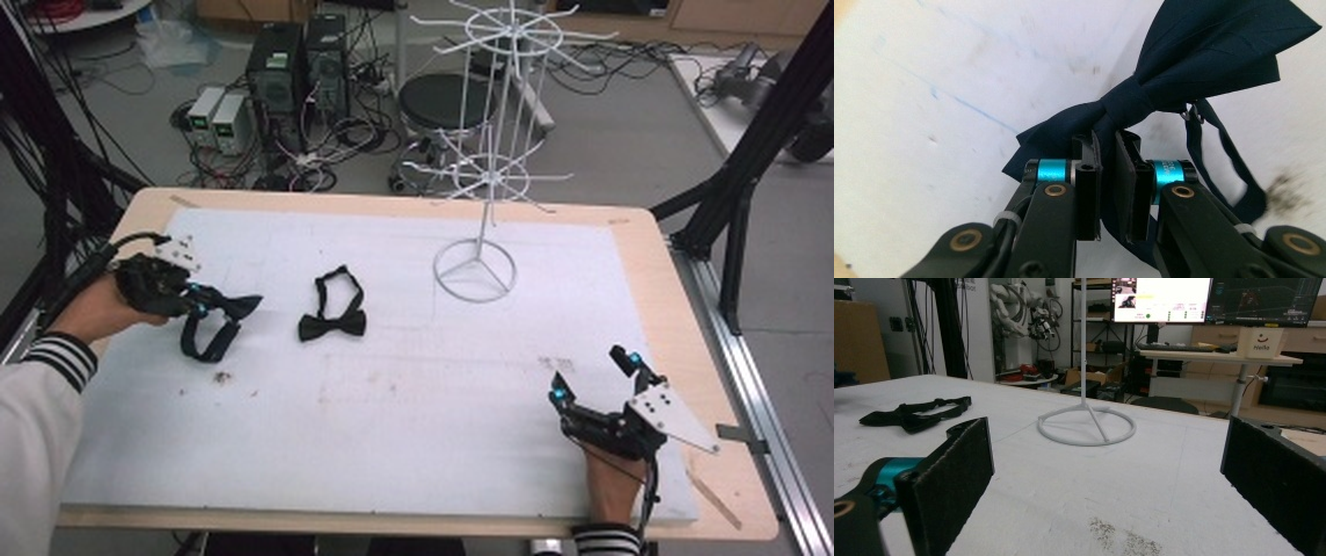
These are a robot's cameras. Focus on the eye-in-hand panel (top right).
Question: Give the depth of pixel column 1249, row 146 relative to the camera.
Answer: 5.6 inches

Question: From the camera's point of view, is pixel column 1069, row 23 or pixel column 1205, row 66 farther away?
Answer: pixel column 1069, row 23

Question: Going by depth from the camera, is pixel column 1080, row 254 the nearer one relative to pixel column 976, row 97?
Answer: yes

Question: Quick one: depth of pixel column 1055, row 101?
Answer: 6.5 inches

